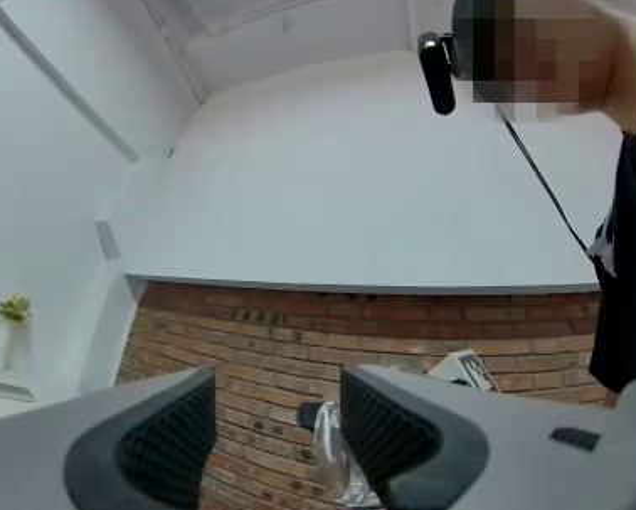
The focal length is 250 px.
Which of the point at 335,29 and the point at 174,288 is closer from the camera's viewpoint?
the point at 174,288

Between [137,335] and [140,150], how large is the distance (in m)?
1.123

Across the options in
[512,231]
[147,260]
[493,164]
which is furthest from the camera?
[147,260]

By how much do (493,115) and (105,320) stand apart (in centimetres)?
217.5

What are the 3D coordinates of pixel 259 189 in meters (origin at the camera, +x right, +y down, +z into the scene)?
(-0.264, -0.305, 1.128)

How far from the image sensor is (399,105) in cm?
119.2

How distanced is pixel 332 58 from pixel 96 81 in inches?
60.37

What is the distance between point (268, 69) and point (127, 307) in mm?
1903

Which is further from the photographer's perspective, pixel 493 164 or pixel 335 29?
pixel 335 29

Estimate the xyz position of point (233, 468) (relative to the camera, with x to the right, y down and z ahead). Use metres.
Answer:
(-0.284, 0.788, 0.736)

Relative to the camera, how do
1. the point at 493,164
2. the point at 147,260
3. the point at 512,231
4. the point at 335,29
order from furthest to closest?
the point at 335,29 > the point at 147,260 > the point at 493,164 > the point at 512,231

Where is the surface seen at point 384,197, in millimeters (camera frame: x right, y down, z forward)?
(256, -217, 957)

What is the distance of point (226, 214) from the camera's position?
1106 millimetres

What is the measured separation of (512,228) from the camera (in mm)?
794

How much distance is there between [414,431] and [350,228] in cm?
88.5

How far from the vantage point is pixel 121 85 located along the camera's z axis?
1090mm

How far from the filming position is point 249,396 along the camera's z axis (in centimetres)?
85.9

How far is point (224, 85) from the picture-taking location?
174.5cm

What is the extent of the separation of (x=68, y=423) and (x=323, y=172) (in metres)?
1.126

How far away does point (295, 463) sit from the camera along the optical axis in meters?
0.717

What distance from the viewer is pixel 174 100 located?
1510mm

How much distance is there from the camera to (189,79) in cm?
161.7

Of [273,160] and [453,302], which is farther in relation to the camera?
[273,160]
